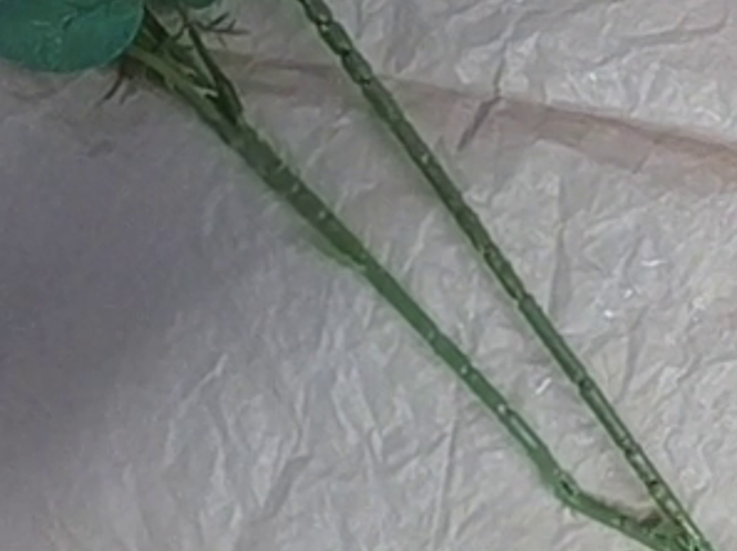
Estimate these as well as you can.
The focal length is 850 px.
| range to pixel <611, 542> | 21.9 cm |
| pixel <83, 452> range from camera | 22.6 cm |
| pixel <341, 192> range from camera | 22.5 cm |
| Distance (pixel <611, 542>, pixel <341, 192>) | 12.0 cm |
